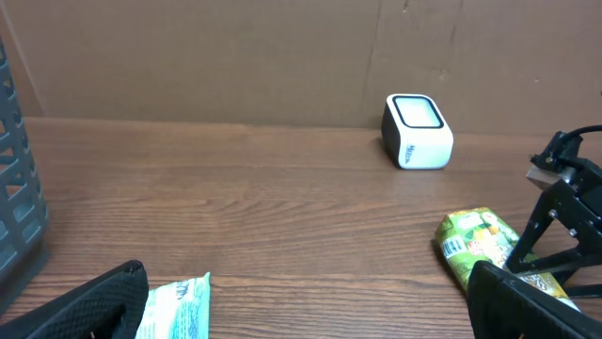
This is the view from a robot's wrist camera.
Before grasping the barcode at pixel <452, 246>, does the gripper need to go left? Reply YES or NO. NO
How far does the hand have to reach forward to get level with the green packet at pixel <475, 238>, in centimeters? 17.3 centimeters
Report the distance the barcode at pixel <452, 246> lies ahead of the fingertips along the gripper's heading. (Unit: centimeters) 17.6 centimeters
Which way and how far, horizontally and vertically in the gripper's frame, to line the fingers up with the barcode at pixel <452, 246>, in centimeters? 15.5 centimeters right, then 13.6 centimeters down
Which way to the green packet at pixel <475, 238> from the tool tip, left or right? Right
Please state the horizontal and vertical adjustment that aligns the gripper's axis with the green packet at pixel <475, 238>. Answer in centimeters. 17.4 centimeters right, then 12.4 centimeters down
